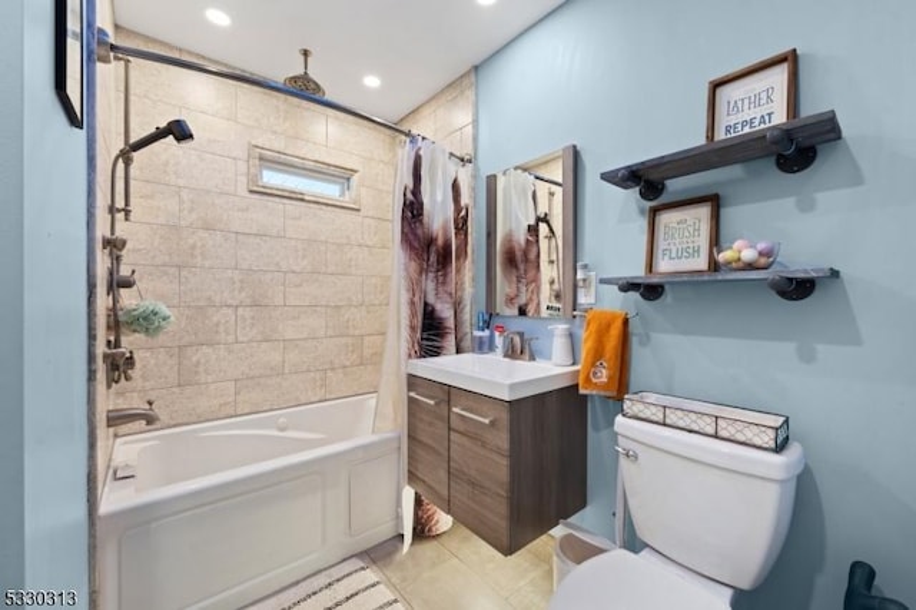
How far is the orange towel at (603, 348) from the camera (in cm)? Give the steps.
Edges: (611, 309), (602, 396)
True span ≈ 36.2 cm
Apparent span = sqrt((611 - 602)^2 + (396 - 309)^2) = 87 px
Focal length ≈ 380 px
Distance = focal length * true span / apparent span = 380 * 36.2 / 87 = 158.1 cm
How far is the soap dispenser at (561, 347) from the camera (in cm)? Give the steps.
Edges: (559, 324), (563, 366)
True span ≈ 19.7 cm
Apparent span = sqrt((563 - 559)^2 + (366 - 324)^2) = 42 px
Distance = focal length * true span / apparent span = 380 * 19.7 / 42 = 178.2 cm
